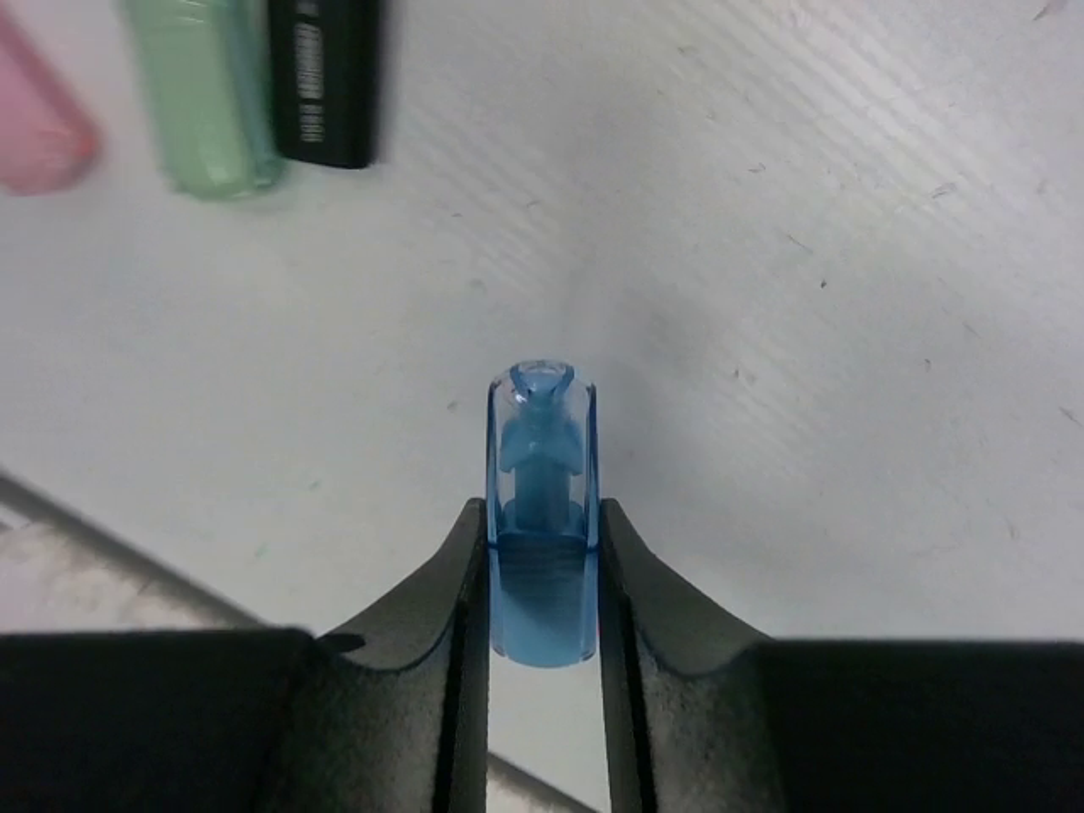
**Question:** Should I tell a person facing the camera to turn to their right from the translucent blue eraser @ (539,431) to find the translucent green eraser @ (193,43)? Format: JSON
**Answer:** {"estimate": "yes"}

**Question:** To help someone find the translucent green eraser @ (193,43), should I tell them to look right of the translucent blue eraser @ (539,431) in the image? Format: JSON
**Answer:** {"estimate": "no"}

